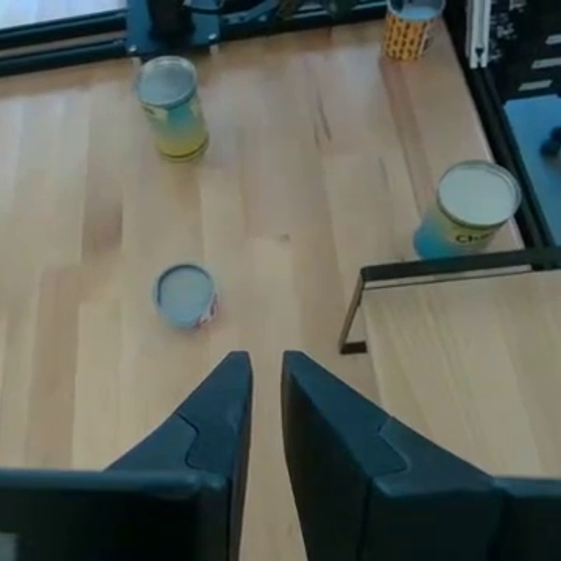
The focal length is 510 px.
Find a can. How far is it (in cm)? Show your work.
Location: (169, 75)
Edges: (161, 56), (181, 158)
Size in the image = sqrt((181 - 161)^2 + (158 - 56)^2) = 104 px
Real size: about 11.4 cm
Distance = focal length * real size / size in the image = 510 * 11.4 / 104 = 55.9 cm
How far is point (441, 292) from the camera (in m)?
0.355
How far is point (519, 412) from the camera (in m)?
0.319
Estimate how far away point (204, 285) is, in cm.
51.4
